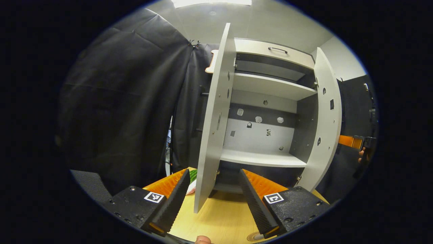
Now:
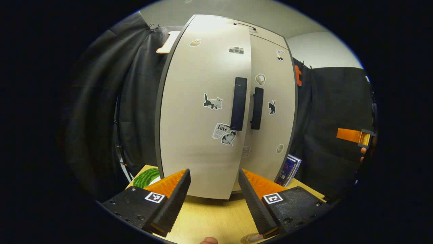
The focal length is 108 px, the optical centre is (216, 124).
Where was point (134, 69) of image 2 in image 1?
[186, 86]
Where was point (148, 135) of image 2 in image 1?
[197, 142]
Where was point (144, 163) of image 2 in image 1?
[188, 165]
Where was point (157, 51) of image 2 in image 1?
[206, 70]
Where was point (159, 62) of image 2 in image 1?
[208, 81]
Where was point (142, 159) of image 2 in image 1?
[188, 161]
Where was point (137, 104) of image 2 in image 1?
[191, 116]
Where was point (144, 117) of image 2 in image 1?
[196, 127]
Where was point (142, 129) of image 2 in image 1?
[193, 137]
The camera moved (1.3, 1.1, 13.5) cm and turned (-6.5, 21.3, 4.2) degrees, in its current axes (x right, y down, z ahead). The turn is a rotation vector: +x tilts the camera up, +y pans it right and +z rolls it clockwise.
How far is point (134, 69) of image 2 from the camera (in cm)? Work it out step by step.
In image 1: (186, 86)
Lens distortion: too large to triangulate
Depth ≈ 47.9 cm
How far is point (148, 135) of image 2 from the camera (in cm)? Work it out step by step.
In image 1: (197, 142)
Lens distortion: too large to triangulate
Depth ≈ 61.2 cm
